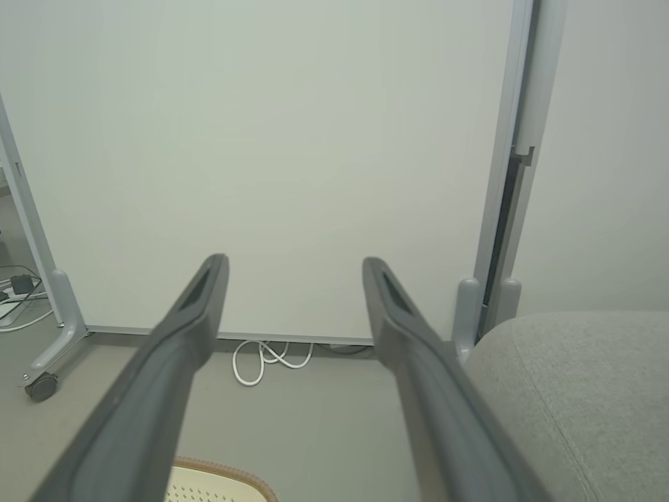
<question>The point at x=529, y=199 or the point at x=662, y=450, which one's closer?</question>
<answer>point at x=662, y=450</answer>
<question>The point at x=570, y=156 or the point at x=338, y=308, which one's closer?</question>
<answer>point at x=570, y=156</answer>
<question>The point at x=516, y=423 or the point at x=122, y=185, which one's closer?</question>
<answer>point at x=516, y=423</answer>
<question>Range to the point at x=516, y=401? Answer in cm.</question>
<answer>35.1</answer>
